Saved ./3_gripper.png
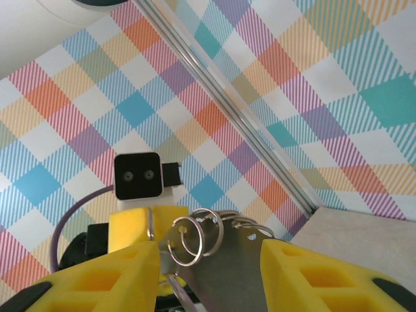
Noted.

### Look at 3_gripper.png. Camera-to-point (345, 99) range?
50.6cm

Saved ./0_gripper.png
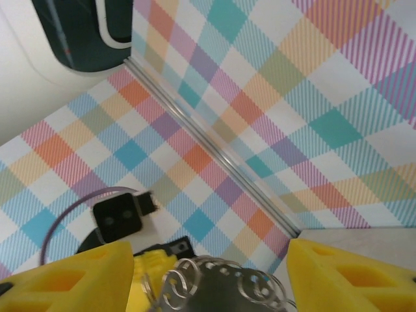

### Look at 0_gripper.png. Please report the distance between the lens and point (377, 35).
39.8cm

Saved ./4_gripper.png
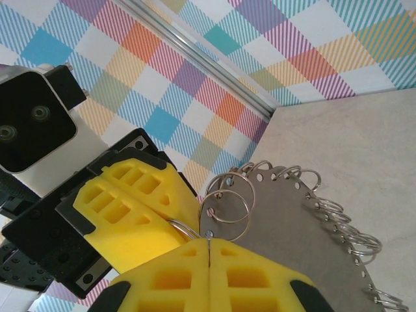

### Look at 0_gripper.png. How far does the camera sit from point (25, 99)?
234.3cm

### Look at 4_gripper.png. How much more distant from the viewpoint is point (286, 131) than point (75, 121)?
60.7cm

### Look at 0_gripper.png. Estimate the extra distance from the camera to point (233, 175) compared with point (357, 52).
56.3cm

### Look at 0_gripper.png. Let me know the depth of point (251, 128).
77.9cm

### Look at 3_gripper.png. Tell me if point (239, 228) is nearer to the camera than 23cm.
Yes

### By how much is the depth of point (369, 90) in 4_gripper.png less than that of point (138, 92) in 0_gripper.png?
41.1cm

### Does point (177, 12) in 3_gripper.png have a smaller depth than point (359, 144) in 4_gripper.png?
No

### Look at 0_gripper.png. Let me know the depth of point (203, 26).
63.9cm

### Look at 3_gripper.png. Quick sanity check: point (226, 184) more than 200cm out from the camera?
No

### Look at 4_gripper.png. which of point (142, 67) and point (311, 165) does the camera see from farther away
Point (142, 67)

